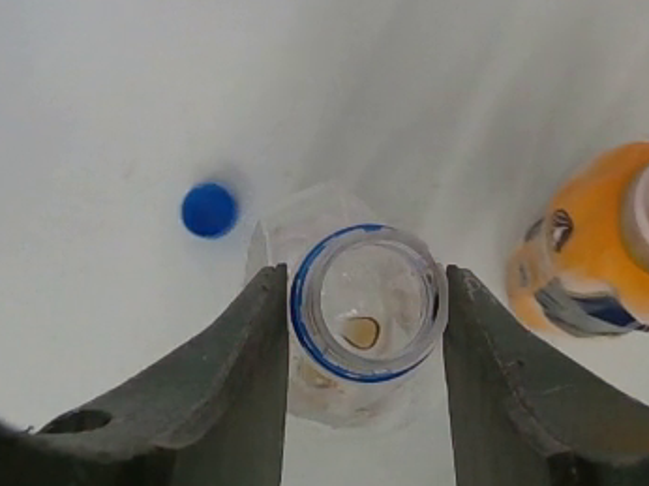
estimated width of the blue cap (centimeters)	3.1
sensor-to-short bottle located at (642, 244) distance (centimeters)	19.8
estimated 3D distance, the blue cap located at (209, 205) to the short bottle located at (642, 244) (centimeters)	26.8
